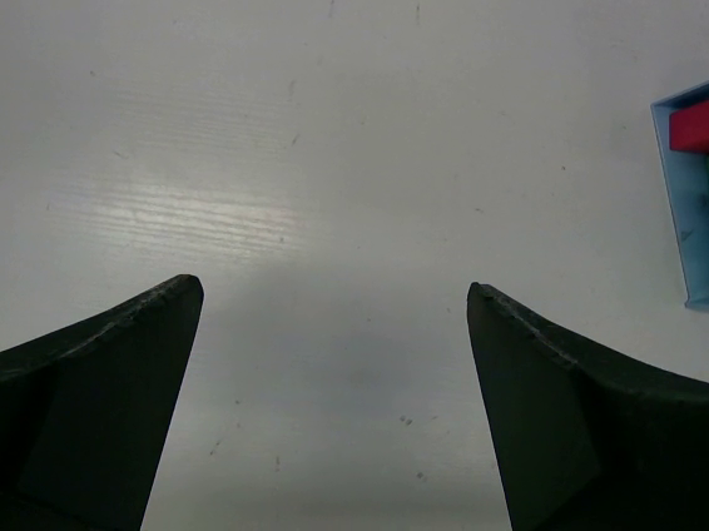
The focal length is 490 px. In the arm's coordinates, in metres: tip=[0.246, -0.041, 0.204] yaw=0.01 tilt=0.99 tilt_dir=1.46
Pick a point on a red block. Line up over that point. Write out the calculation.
Red block: at (694, 125)
Spot straight below the gripper: (291, 285)
Offset right in the image ≈ 0.299 m
Offset up in the image ≈ 0.122 m
Image right, in the arm's axes = (cos(yaw), sin(yaw)) = (cos(0.01), sin(0.01)) = (1.000, 0.010)
Image up, in the arm's axes = (-sin(yaw), cos(yaw)) = (-0.010, 1.000)
Move = offset right × image right + offset up × image up = 0.299 × (1.000, 0.010) + 0.122 × (-0.010, 1.000) = (0.298, 0.125) m
Target = tip + move = (0.246, -0.041) + (0.298, 0.125) = (0.544, 0.084) m
Distance to move = √(0.298² + 0.125²) = 0.323 m
Lined up before moving (within 0.02 m)? 0.323 ≥ 0.02, so no
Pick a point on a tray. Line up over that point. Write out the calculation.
Tray: at (699, 296)
Spot straight below the gripper: (291, 285)
Offset right in the image ≈ 0.324 m
Offset up in the image ≈ -0.006 m
Image right, in the arm's axes = (cos(yaw), sin(yaw)) = (cos(0.01), sin(0.01)) = (1.000, 0.010)
Image up, in the arm's axes = (-sin(yaw), cos(yaw)) = (-0.010, 1.000)
Move = offset right × image right + offset up × image up = 0.324 × (1.000, 0.010) + (-0.006) × (-0.010, 1.000) = (0.324, -0.003) m
Target = tip + move = (0.246, -0.041) + (0.324, -0.003) = (0.570, -0.044) m
Distance to move = √(0.324² + (-0.003)²) = 0.324 m
Lined up before moving (within 0.02 m)? 0.324 ≥ 0.02, so no
